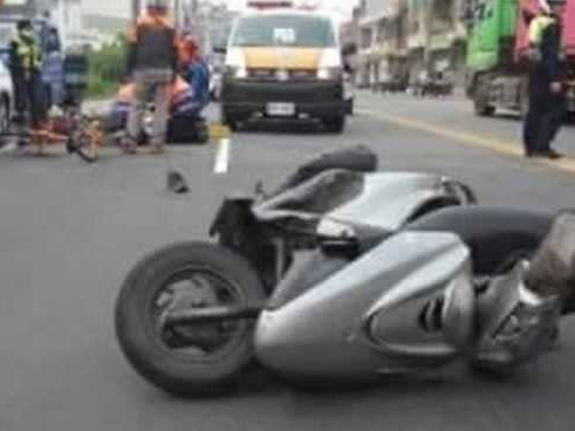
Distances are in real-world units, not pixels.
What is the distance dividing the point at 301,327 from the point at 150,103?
37.6 ft

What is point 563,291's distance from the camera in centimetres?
483

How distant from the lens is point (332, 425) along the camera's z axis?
4.73 m

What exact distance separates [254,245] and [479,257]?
861mm

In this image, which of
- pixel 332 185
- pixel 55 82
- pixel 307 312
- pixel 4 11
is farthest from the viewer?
pixel 4 11

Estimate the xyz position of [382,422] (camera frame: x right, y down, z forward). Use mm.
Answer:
(329, 719, 4774)

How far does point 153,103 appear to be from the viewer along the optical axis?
15772 mm

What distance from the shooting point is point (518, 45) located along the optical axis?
89.1 ft

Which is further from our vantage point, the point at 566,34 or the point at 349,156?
the point at 566,34

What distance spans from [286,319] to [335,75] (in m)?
15.4

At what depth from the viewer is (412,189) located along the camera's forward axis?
5.62m

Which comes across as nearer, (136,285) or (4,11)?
(136,285)

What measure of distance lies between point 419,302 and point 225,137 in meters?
14.1

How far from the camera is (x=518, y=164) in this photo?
48.7ft

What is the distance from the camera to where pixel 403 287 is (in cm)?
472

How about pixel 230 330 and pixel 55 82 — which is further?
pixel 55 82

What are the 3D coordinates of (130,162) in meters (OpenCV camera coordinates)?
(-1.66, -0.56, 14.35)

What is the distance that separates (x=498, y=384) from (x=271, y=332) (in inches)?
42.2

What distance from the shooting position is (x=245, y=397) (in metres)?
5.02

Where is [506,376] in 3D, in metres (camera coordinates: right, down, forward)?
(0.85, 0.62, 5.36)

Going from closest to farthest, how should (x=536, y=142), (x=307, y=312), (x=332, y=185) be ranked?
(x=307, y=312), (x=332, y=185), (x=536, y=142)

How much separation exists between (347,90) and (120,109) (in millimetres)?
5233

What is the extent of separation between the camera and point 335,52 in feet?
66.4
